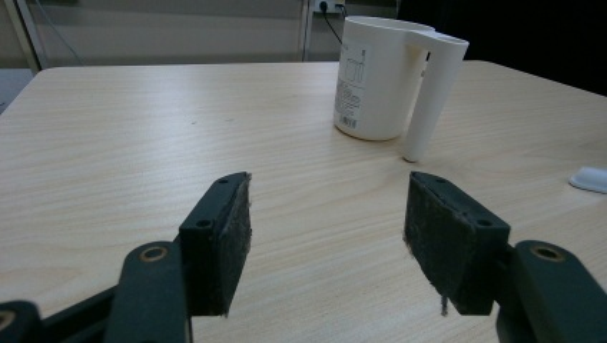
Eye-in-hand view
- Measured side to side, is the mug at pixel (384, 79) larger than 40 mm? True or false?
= True.
